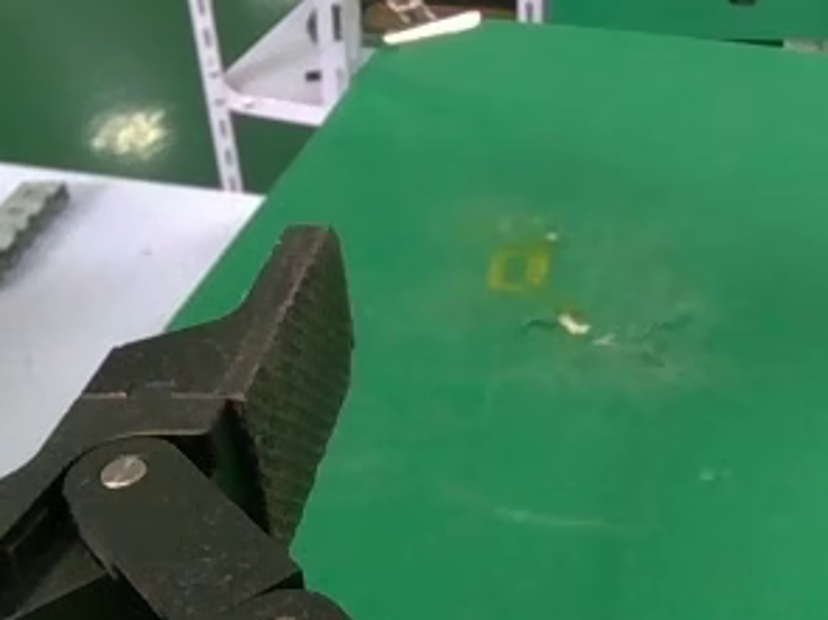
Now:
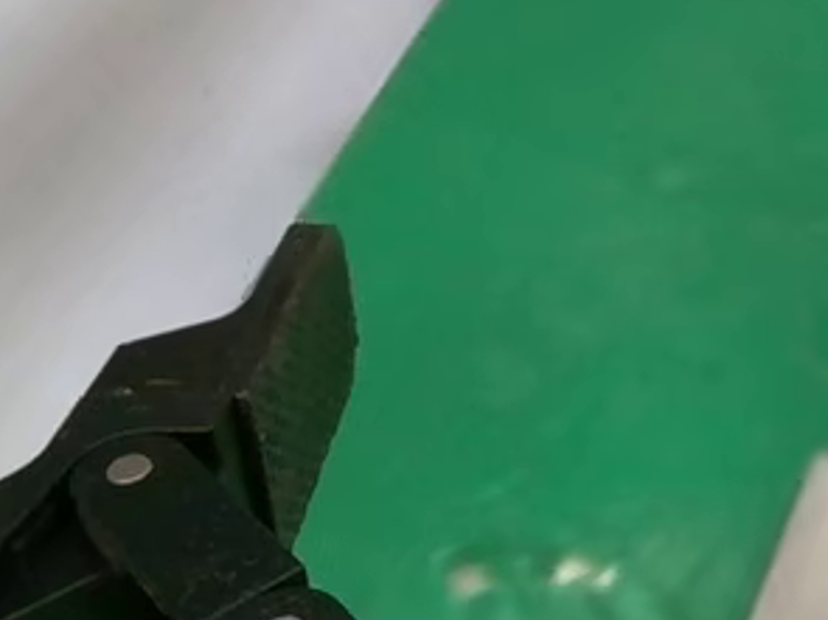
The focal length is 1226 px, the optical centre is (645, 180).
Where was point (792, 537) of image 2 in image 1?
out of view
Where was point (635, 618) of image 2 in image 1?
out of view
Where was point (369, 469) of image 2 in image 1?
out of view
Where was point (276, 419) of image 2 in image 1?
on the gripper
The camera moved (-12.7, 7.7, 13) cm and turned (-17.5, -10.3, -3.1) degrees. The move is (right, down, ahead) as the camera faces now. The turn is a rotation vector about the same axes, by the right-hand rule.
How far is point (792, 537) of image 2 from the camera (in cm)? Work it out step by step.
Match in image 1: out of view, so can't triangulate
Depth: about 25.0 cm
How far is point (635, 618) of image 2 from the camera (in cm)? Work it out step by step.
Match in image 1: out of view, so can't triangulate
Depth: about 24.3 cm
